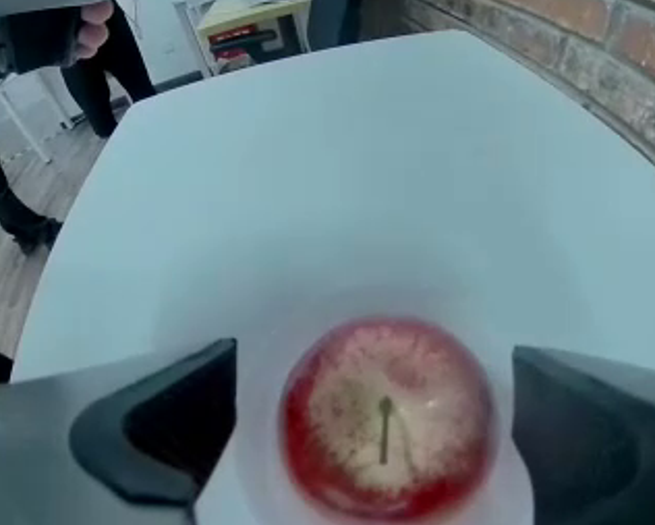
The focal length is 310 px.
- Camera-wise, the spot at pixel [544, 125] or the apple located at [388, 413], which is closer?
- the apple located at [388, 413]
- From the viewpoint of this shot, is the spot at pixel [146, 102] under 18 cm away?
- no
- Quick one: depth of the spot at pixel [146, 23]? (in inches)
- 67.9 in
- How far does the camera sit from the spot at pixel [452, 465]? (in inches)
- 3.3 in
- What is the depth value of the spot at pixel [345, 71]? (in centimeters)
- 37.6 cm
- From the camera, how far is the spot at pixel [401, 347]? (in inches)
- 4.1 in
